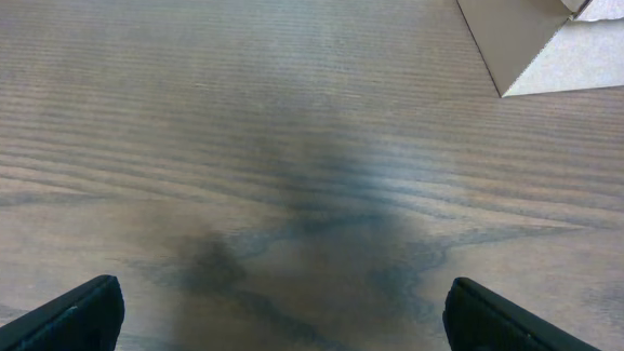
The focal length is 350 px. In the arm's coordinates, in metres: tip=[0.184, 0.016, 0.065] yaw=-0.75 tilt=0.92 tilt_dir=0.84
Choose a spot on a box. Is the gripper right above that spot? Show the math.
Box: pixel (545, 22)
Spot straight below the gripper: (281, 318)
Error right in the picture ≈ 0.134 m
Error up in the picture ≈ 0.137 m
Picture right, in the arm's axes = (cos(yaw), sin(yaw)) = (cos(-0.75), sin(-0.75)) = (0.732, -0.682)
Picture up, in the arm's axes = (-sin(yaw), cos(yaw)) = (0.682, 0.732)
Move = error right × picture right + error up × picture up = 0.134 × (0.732, -0.682) + 0.137 × (0.682, 0.732) = (0.192, 0.009) m
New position = tip + move = (0.184, 0.016) + (0.192, 0.009) = (0.376, 0.025) m
Distance to move = √(0.192² + 0.009²) = 0.192 m
Lined up (within 0.02 m)? 0.192 ≥ 0.02, so no
